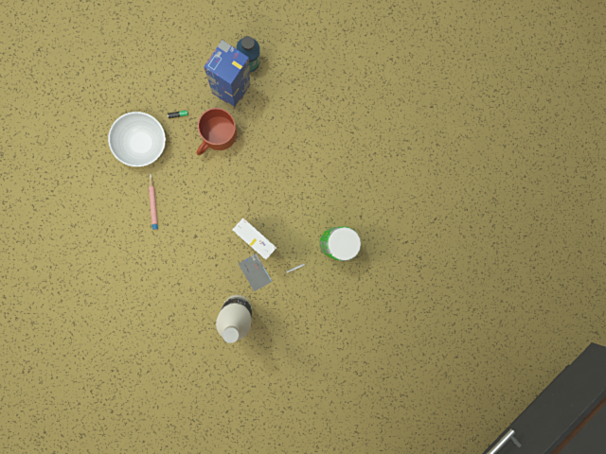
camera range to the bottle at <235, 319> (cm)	94
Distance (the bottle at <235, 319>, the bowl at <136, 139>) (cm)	54
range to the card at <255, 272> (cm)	117
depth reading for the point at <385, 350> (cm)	121
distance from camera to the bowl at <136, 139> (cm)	115
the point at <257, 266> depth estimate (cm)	117
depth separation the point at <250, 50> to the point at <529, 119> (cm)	18
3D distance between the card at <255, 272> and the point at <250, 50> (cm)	55
